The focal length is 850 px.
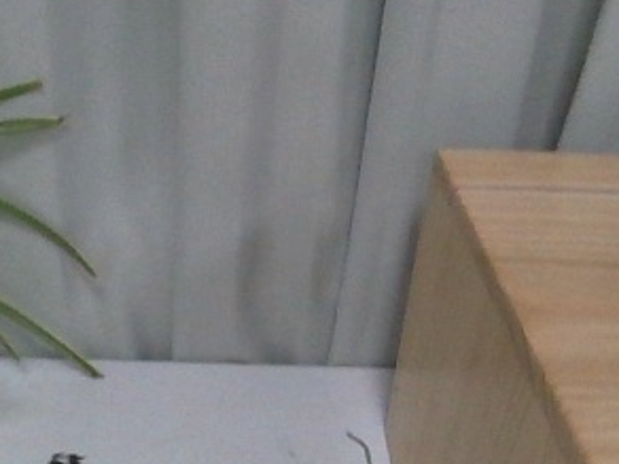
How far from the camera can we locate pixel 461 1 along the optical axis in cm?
48.5

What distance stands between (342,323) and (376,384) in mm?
60

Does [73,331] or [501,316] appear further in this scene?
[73,331]

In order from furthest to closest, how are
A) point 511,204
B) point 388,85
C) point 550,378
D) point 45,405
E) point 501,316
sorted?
point 45,405 > point 388,85 > point 511,204 > point 501,316 > point 550,378

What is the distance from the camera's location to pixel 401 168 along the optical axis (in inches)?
21.12

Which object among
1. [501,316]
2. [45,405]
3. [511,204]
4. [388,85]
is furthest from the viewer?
[45,405]

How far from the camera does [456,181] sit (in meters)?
0.453

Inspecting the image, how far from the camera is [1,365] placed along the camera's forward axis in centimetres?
60.9

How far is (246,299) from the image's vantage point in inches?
23.70

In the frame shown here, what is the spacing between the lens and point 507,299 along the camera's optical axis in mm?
350

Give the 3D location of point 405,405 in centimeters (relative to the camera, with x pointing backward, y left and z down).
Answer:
(-52.2, -5.8, 10.7)

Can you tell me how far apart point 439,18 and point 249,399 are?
0.957 ft

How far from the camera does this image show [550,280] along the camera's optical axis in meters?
0.365

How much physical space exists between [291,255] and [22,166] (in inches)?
7.43

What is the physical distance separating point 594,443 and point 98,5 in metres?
0.365

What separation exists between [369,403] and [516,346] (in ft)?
0.975

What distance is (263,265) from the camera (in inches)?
23.13

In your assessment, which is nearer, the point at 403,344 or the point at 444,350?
the point at 444,350

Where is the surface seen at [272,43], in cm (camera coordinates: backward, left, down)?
(-50.2, 2.3, -10.9)

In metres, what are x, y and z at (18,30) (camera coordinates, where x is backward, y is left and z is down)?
(-0.490, 0.172, -0.118)

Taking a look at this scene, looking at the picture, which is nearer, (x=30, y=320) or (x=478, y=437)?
(x=478, y=437)

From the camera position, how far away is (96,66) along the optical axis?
1.676 feet

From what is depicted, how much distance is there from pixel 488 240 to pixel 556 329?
0.240 ft
